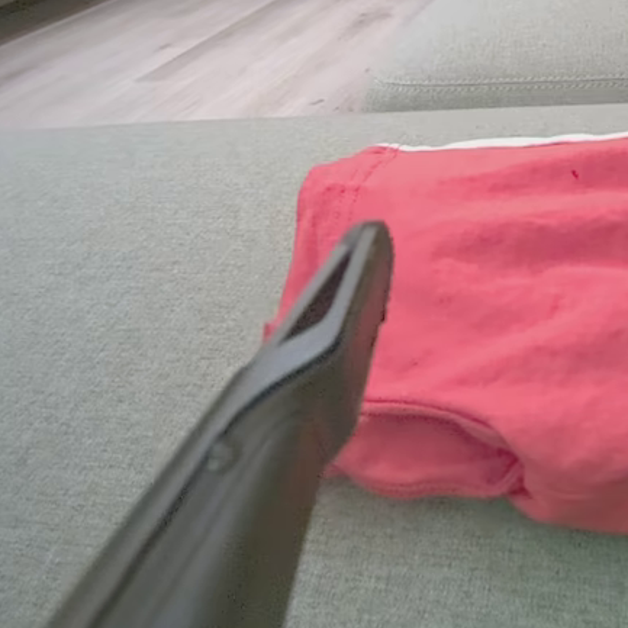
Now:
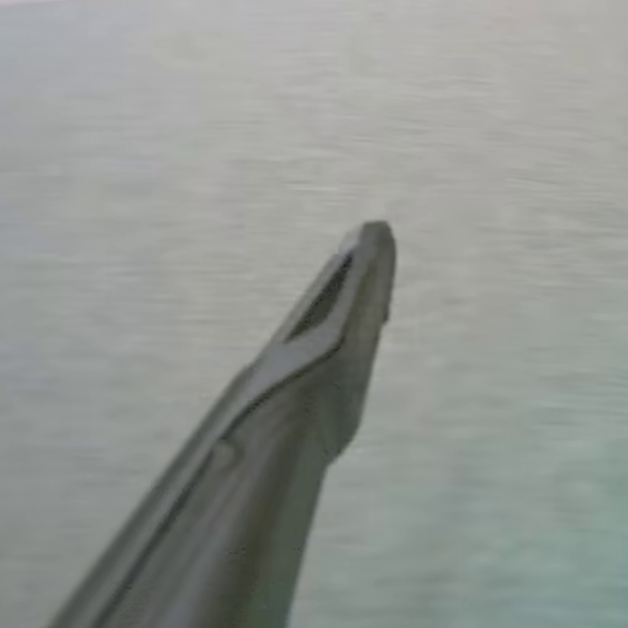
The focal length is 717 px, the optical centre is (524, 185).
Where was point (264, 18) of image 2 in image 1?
[460, 130]
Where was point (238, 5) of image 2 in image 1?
[435, 121]
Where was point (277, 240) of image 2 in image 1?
hidden
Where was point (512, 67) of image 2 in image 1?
out of view
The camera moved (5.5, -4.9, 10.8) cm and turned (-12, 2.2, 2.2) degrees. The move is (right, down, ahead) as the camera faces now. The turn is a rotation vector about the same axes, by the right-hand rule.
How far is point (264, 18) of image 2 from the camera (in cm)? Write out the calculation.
Same point in image 1: (460, 130)
Lens distortion: small
Without the rotation = (460, 130) rotated by (12, -2.2, -2.2) degrees = (424, -23)
Disparity in x = 424 − 264 = 160 px
Pixels from centre = 424 − 524 = -100 px
Depth = (focal length × move right − pixels from centre × move ahead) / disparity = (717 × 5.5 − (-100) × 10.8) / 160 = (3943.5 − (-1080)) / 160 = 5023.5 / 160 = 31.4 cm
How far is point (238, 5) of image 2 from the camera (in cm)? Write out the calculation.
Same point in image 1: (435, 121)
Lens distortion: small
Without the rotation = (435, 121) rotated by (12, -2.2, -2.2) degrees = (397, -32)
Disparity in x = 397 − 238 = 159 px
Pixels from centre = 397 − 524 = -127 px
Depth = (focal length × move right − pixels from centre × move ahead) / disparity = (717 × 5.5 − (-127) × 10.8) / 159 = (3943.5 − (-1371.6)) / 159 = 5315.1 / 159 = 33.4 cm
